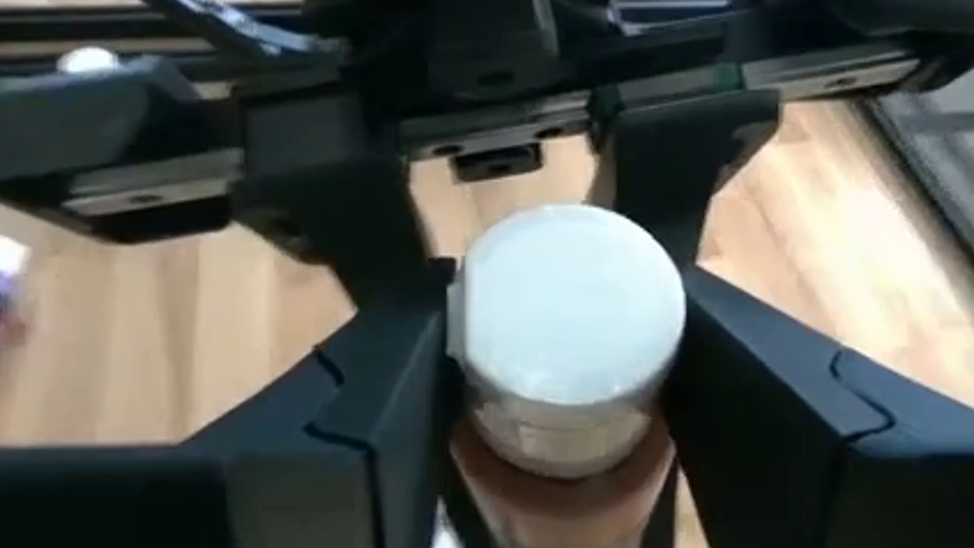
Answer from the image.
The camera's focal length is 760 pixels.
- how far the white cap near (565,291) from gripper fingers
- 0.9 inches.
